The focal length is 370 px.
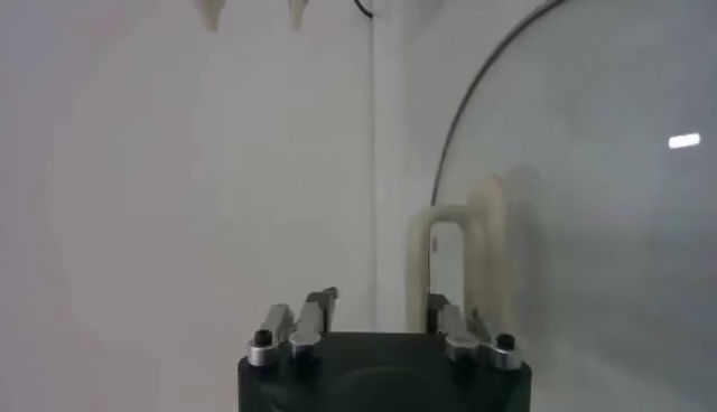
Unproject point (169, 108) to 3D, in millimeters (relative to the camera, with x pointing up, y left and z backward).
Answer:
(145, 278, -534)

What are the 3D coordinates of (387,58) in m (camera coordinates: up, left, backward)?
(0.193, -0.035, -0.478)

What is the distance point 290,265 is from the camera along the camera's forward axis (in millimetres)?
562

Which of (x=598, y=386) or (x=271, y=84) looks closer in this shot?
(x=598, y=386)

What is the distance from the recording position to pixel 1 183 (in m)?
0.507

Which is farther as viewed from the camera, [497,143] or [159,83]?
[159,83]

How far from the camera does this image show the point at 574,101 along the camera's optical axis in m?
0.180

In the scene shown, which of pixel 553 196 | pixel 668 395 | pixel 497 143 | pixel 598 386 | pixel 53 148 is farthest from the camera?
pixel 53 148

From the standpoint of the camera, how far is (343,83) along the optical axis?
0.564 m

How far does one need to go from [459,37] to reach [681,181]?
195mm

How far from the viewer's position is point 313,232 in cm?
56.5

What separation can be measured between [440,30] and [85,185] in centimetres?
52.0

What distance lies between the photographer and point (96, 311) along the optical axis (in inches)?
20.82

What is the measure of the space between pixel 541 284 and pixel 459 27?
7.77 inches

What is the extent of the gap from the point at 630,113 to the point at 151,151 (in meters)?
0.565

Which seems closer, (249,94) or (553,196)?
(553,196)

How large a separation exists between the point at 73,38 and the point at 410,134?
1.629ft

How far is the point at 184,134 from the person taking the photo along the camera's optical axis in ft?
1.765

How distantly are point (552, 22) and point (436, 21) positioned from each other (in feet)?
0.490

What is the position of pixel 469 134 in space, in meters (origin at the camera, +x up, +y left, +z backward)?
(0.055, -0.083, -0.277)

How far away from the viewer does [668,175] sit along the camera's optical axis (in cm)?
13.9

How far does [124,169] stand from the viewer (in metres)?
0.528

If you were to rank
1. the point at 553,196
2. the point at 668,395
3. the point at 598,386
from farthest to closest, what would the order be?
the point at 553,196 → the point at 598,386 → the point at 668,395
